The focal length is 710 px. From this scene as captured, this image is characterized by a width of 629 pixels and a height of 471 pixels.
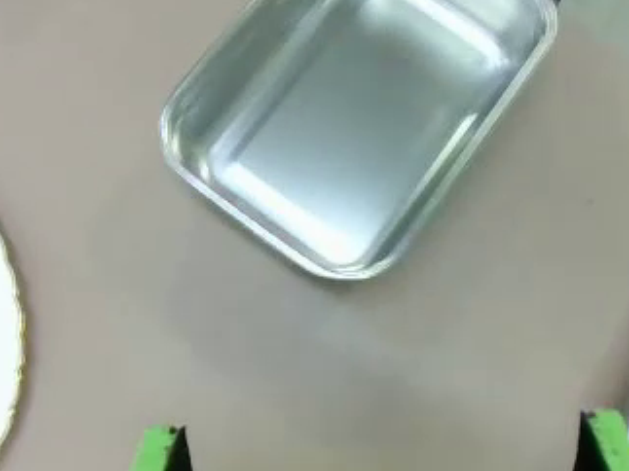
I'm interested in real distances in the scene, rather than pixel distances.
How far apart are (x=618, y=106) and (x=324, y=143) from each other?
0.575 ft

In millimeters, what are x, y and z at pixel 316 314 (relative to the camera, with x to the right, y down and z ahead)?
(1, 40, 354)

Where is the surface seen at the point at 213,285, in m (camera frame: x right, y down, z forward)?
(-0.052, 0.025, 0.355)

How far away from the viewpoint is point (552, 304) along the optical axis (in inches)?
14.05

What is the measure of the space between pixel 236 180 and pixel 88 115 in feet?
0.302

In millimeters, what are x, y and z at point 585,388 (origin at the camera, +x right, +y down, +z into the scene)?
(143, 81, 347)

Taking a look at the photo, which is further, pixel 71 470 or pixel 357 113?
pixel 357 113

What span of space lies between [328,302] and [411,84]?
0.128 m

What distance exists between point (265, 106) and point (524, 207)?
150 mm

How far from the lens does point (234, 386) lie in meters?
0.345

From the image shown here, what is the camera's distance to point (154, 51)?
380 millimetres

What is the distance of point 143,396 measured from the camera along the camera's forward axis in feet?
1.125

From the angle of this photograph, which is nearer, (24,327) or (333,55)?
(24,327)

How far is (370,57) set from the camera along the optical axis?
38.1cm

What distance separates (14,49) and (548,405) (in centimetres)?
36.0

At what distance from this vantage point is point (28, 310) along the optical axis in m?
0.350

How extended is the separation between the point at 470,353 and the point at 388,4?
200 millimetres

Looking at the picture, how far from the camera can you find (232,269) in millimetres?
357

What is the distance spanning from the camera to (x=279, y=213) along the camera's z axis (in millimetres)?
364

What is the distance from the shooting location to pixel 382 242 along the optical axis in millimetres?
356
